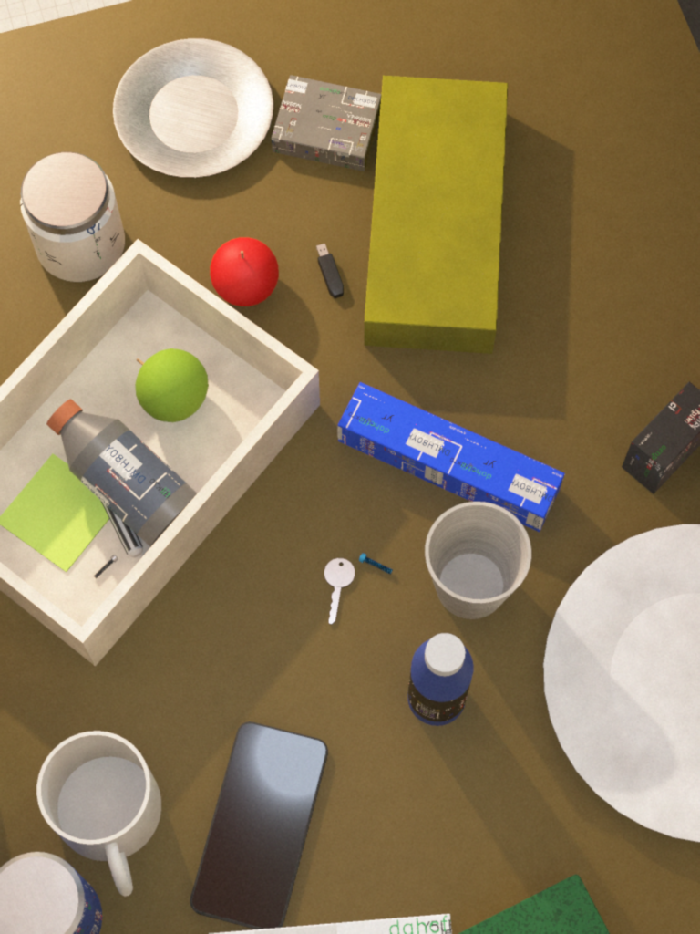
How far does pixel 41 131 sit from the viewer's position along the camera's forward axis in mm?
1685

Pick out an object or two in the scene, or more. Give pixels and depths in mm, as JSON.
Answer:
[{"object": "mug", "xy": [100, 799], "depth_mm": 1463}, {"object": "plate", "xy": [192, 108], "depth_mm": 1689}]

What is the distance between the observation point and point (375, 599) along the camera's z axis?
152.6cm

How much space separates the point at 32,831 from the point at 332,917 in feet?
0.825

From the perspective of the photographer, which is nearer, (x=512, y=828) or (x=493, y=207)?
(x=512, y=828)

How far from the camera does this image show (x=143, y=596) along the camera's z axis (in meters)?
1.497

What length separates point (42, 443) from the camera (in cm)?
157.2

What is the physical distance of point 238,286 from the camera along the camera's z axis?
5.174 feet

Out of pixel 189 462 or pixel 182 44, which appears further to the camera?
pixel 182 44

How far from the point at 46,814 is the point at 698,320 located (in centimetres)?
71.4

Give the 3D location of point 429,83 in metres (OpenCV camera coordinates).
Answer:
(0.073, -0.349, 1.644)

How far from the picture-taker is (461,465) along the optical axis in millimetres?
1526

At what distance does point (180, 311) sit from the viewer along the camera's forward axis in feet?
5.283

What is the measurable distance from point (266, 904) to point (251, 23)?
825 mm

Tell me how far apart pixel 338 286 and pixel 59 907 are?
599 millimetres

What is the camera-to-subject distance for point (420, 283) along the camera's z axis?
1.573 m

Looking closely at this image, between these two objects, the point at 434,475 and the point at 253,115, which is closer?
the point at 434,475

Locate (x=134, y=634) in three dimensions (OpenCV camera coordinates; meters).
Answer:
(-0.181, 0.140, 1.515)
